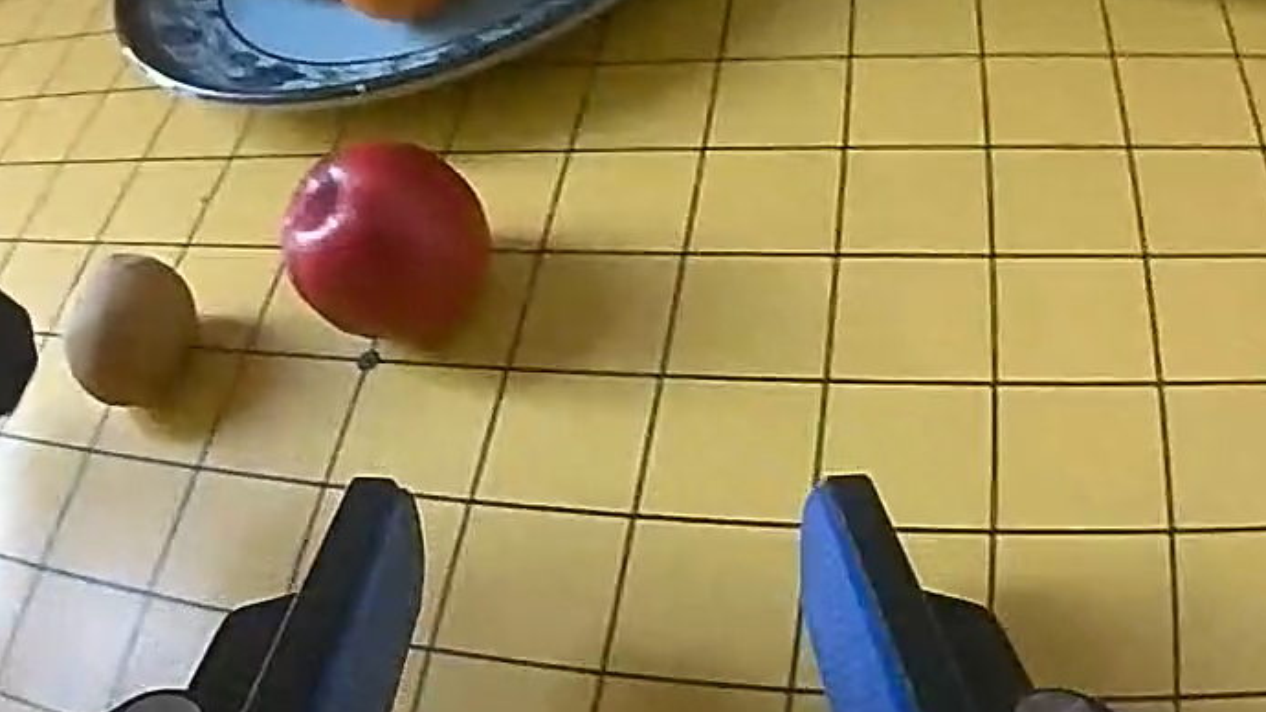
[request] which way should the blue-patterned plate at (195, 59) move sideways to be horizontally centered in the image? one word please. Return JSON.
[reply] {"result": "right"}
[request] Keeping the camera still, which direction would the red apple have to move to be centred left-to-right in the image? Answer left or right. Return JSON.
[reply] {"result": "right"}
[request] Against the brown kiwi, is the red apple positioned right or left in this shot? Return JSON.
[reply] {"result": "right"}
